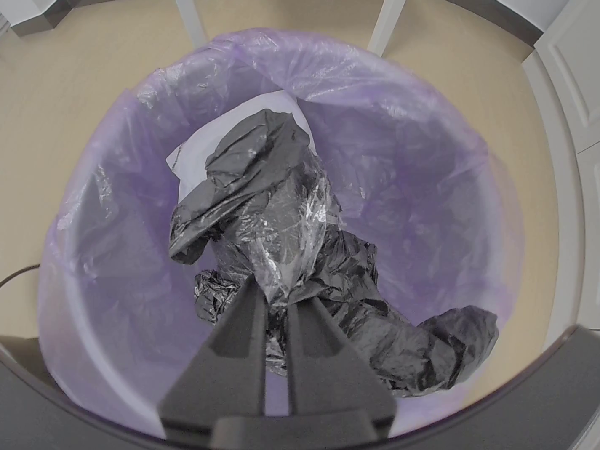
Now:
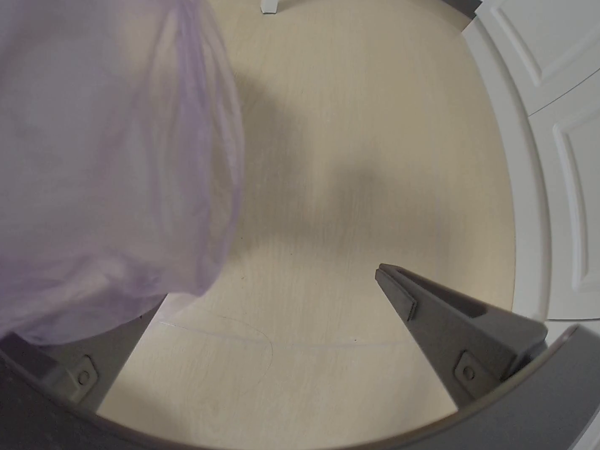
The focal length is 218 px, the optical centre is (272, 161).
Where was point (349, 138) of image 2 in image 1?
hidden
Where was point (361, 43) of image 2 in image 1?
[447, 90]
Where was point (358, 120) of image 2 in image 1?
hidden
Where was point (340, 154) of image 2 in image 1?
hidden
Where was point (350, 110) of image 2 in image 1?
hidden
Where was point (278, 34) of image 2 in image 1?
hidden
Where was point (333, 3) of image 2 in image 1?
[419, 48]
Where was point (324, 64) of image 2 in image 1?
hidden
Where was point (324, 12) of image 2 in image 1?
[414, 60]
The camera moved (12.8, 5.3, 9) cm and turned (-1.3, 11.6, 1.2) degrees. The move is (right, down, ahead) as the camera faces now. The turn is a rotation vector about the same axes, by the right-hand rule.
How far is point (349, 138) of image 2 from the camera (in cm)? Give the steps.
Match in image 1: hidden, so can't triangulate
Estimated depth ≈ 29.2 cm
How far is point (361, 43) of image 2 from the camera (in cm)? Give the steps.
Match in image 1: (447, 90)
Lens distortion: too large to triangulate
Estimated depth ≈ 37.4 cm
